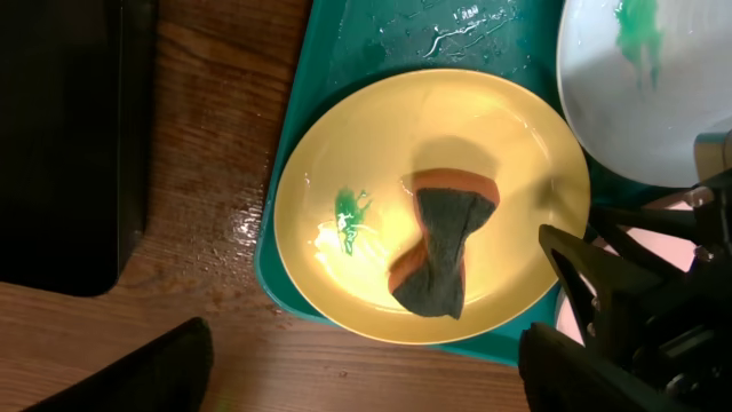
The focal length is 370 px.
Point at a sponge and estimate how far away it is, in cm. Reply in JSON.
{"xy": [440, 258], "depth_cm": 21.8}
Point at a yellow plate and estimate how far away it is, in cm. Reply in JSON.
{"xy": [526, 149], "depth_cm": 21.9}
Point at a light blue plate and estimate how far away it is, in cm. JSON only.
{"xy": [641, 115], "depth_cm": 21.3}
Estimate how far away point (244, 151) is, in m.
0.22
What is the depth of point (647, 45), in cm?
19.6
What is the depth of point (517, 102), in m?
0.20
